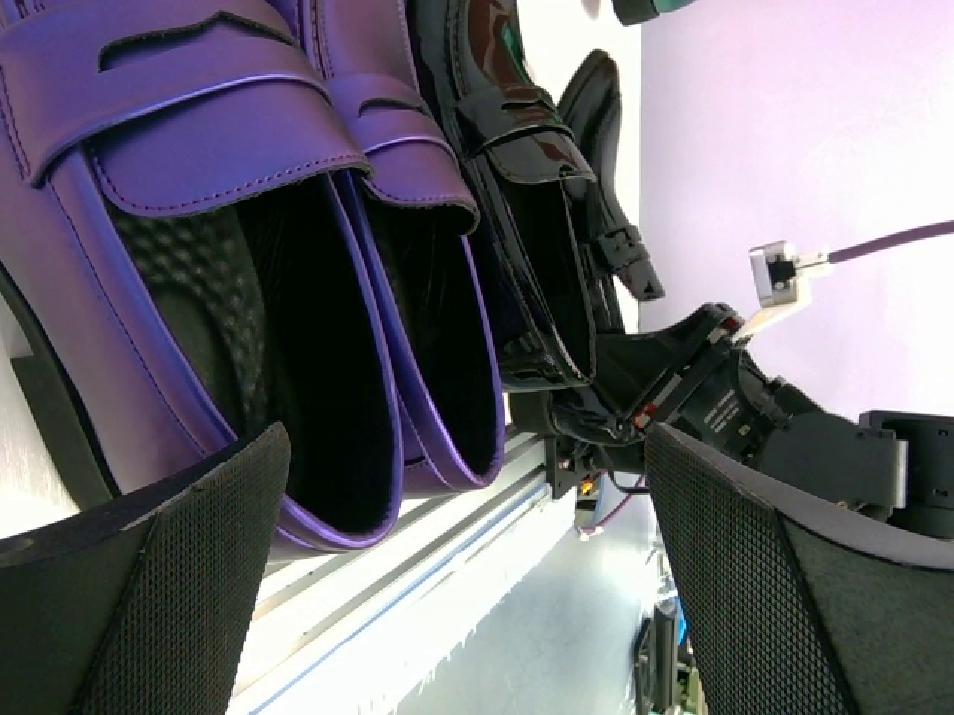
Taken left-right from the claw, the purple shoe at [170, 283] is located 3.9 in left.
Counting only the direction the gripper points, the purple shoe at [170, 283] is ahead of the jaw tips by 2.5 in.
